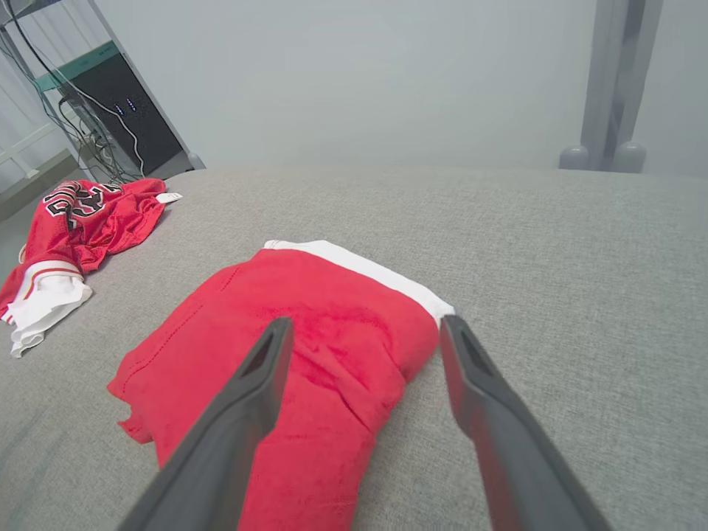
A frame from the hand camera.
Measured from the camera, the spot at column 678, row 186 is 10.3in away.
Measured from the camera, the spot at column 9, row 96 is 73.9in away.
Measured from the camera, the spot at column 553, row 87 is 20.5in away.
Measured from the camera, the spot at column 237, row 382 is 3.2in away.
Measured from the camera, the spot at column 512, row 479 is 2.3in away.
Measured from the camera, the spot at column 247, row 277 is 9.4in away.
